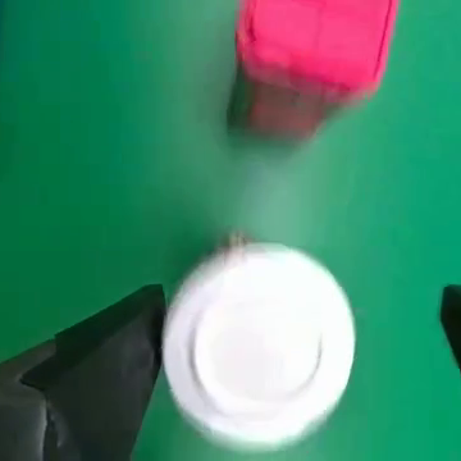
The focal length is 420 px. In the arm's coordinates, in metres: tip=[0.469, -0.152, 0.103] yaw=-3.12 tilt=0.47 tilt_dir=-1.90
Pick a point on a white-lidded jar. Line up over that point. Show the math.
White-lidded jar: at (258, 337)
Where the gripper would land: (309, 303)
Gap right in the image ≈ -0.018 m
Gap up in the image ≈ -0.004 m
Image right, in the arm's axes = (cos(yaw), sin(yaw)) = (cos(-3.12), sin(-3.12)) = (-1.000, -0.022)
Image up, in the arm's axes = (-sin(yaw), cos(yaw)) = (0.022, -1.000)
Move = gap right · image right + gap up · image up = -0.018 · (-1.000, -0.022) + (-0.004) · (0.022, -1.000) = (0.018, 0.004) m
New position = tip + move = (0.469, -0.152) + (0.018, 0.004) = (0.487, -0.148) m
Length of the move = √(0.018² + 0.004²) = 0.018 m
Lined up before the move (within 0.02 m)? 0.018 < 0.02, so yes
